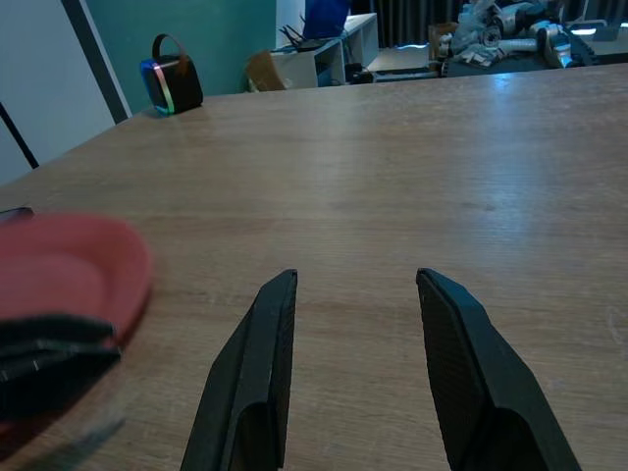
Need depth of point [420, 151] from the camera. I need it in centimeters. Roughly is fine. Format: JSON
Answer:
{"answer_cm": 38}
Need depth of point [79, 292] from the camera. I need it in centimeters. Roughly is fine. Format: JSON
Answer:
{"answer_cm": 26}
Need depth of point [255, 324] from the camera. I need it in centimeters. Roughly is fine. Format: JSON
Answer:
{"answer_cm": 8}
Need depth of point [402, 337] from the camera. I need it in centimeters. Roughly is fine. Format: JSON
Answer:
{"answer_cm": 20}
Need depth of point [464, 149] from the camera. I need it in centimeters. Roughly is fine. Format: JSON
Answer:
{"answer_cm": 37}
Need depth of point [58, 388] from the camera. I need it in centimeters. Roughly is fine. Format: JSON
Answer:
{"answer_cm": 17}
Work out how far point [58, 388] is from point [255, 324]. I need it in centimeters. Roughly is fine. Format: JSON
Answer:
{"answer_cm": 14}
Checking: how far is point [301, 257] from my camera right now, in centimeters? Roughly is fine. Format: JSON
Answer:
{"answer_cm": 27}
